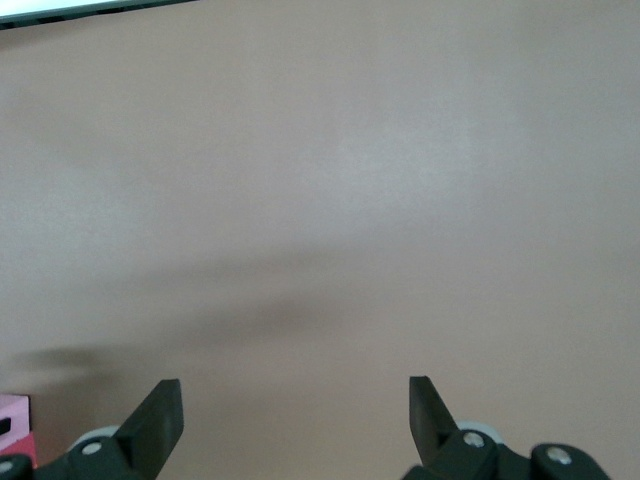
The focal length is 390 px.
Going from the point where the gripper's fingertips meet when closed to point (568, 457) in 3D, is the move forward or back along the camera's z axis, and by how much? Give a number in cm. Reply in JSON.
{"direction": "back", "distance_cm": 7.0}

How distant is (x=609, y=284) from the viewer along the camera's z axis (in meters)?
0.589

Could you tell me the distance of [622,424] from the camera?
60.9 centimetres

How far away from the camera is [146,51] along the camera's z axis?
1.905ft

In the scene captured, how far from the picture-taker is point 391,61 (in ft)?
1.865

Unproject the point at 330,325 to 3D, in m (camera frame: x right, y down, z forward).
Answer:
(0.013, 0.133, 0.614)

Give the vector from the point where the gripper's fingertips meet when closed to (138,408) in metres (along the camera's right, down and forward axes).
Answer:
(-0.050, -0.005, -0.038)

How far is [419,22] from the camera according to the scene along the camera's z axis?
22.09 inches

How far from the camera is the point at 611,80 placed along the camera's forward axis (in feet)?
1.833

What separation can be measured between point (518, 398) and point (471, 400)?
0.074 meters

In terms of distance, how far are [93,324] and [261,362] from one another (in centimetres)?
28.3

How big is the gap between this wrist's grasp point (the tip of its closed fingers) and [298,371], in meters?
0.485

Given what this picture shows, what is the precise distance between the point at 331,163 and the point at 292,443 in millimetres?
460

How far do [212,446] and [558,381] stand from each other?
1.877 feet

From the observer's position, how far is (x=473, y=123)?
1.879 ft

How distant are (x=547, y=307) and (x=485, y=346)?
0.369 feet

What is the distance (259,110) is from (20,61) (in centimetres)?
37.7

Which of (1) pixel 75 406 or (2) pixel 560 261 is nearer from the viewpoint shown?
(2) pixel 560 261

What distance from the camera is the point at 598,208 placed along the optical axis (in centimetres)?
57.8

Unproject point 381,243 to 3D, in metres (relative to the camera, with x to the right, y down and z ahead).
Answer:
(0.091, 0.003, 0.597)

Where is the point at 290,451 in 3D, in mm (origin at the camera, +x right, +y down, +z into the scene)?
(-53, 349, 638)

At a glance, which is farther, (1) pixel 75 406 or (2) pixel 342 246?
(1) pixel 75 406

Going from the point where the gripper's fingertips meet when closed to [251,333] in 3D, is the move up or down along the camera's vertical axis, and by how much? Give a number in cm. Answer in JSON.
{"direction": "down", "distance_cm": 8.8}

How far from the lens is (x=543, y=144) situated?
572 millimetres

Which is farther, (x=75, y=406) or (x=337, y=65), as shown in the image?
(x=75, y=406)
